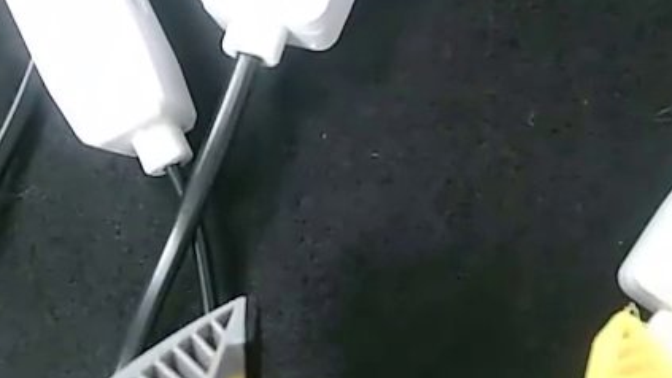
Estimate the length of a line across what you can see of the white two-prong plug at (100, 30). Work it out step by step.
Real size: about 2.6 cm
Edge pixels: (36, 61), (150, 6)
Apparent size = sqrt((150 - 36)^2 + (61 - 6)^2) = 127 px
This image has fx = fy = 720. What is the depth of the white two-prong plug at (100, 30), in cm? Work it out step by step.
Depth = focal length * real size / apparent size = 720 * 2.6 / 127 = 14.7 cm
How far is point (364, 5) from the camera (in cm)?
15.4
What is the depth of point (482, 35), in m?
0.148
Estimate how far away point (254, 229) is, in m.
0.152
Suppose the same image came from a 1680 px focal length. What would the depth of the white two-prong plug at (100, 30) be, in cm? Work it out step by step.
Depth = focal length * real size / apparent size = 1680 * 2.6 / 127 = 34.4 cm
